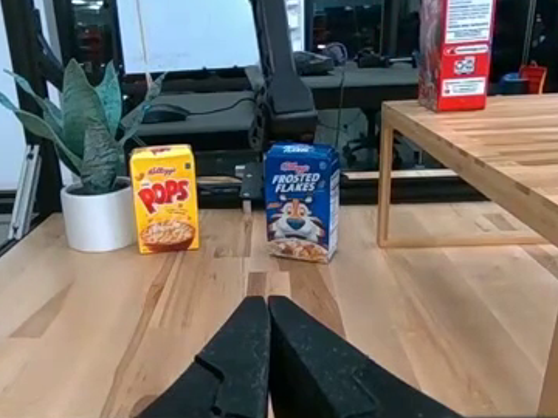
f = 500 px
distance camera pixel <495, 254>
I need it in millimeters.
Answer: 592
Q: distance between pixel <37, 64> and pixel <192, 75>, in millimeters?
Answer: 2803
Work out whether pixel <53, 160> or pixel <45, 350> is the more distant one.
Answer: pixel <53, 160>
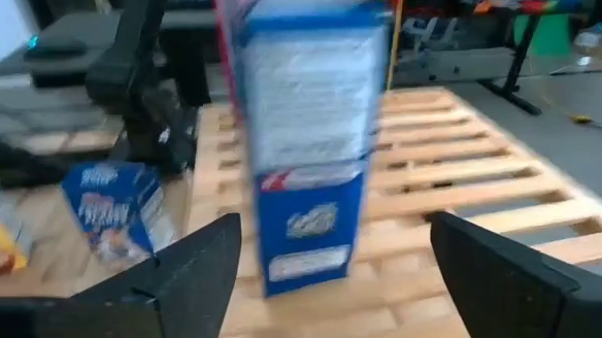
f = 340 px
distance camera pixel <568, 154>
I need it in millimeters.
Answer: 2155
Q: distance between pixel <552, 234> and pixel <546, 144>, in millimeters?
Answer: 2594
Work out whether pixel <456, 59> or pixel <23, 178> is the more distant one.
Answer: pixel <456, 59>
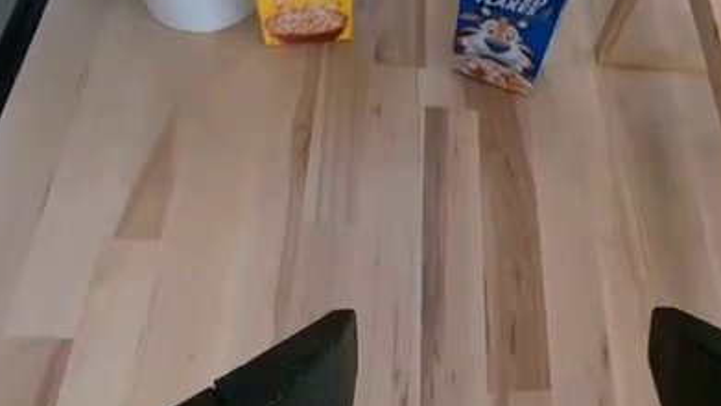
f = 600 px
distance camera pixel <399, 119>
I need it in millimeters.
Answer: 491
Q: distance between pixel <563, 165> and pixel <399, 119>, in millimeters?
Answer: 138
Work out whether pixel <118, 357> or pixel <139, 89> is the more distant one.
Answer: pixel <139, 89>
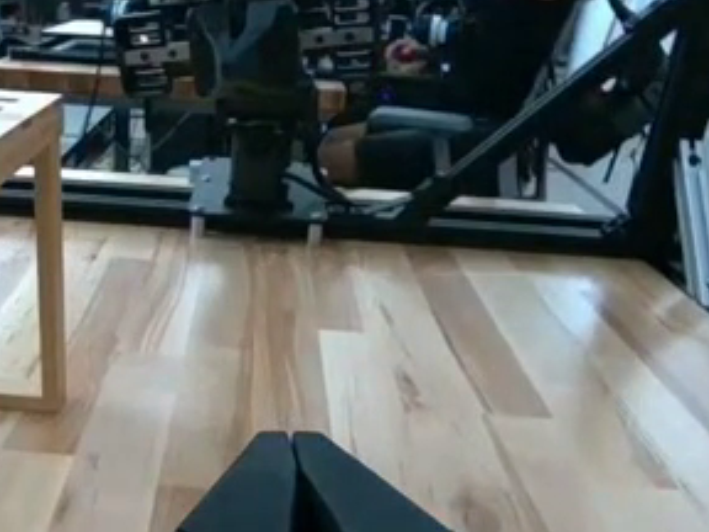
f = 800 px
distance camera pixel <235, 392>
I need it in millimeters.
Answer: 468
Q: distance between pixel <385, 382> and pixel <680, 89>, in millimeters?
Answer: 433
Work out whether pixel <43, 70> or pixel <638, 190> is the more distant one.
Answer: pixel <43, 70>
